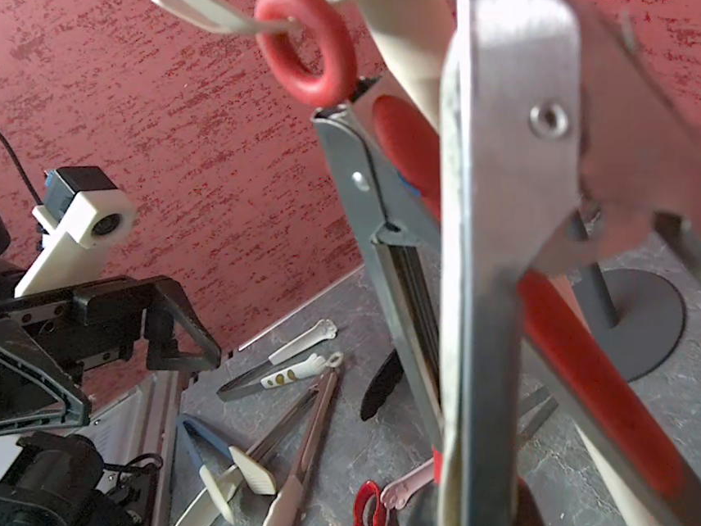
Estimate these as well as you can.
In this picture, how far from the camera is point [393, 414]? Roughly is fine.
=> 61 cm
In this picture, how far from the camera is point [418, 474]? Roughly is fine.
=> 52 cm
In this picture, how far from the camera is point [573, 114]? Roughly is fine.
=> 6 cm
